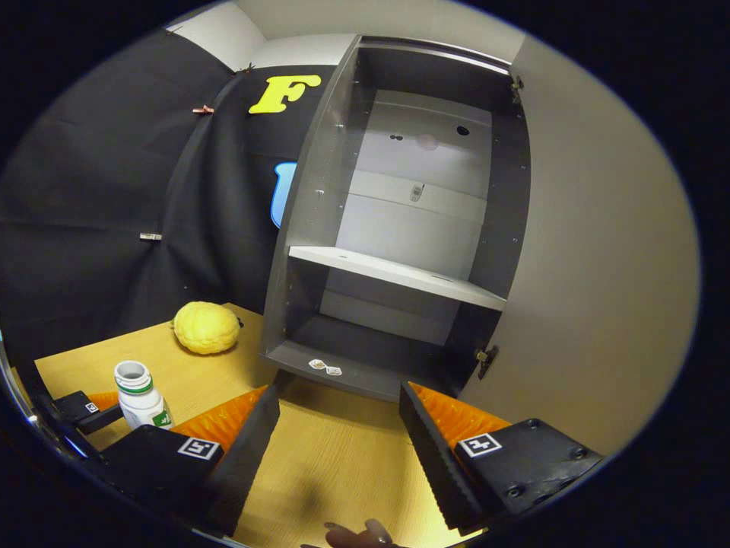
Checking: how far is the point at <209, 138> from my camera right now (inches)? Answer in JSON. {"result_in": 27.0}
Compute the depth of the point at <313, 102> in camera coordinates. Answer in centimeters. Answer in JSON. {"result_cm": 69.2}
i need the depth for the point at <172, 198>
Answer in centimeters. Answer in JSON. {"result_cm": 67.0}
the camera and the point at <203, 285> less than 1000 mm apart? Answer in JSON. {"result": true}
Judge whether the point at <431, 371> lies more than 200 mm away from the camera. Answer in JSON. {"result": true}
